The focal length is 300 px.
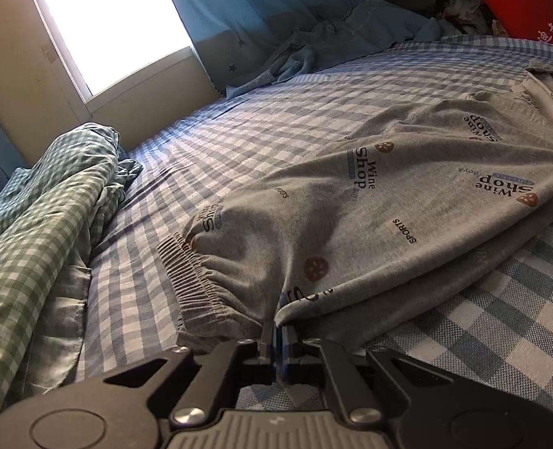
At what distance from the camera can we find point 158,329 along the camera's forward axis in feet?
0.68

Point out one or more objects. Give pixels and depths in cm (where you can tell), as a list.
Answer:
- window [114,29]
- green checked quilt [25,226]: 30.9 cm
- blue checked bed [235,138]: 54.3 cm
- ribbed elastic [194,292]: 17.3 cm

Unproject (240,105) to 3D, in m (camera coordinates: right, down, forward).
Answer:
(-0.110, -0.365, 0.860)

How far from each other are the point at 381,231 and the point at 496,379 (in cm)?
12.2

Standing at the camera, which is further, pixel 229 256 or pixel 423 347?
pixel 229 256

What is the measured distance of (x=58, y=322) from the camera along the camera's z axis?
0.24m

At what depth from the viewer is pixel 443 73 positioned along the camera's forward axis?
48.8 cm

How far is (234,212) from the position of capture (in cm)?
22.1

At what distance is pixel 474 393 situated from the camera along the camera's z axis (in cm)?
5.4

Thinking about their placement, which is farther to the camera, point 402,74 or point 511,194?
point 402,74

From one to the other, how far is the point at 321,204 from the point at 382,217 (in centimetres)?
4.6

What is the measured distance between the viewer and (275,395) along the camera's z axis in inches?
5.23

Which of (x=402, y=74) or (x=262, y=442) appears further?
(x=402, y=74)

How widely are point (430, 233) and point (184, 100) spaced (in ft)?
3.87

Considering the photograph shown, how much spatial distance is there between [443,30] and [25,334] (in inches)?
56.04

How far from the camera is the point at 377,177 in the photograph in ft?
0.77

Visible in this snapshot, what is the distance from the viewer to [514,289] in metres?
0.12

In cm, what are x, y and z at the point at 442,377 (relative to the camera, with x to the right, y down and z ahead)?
(4.6, 4.1, 6.5)
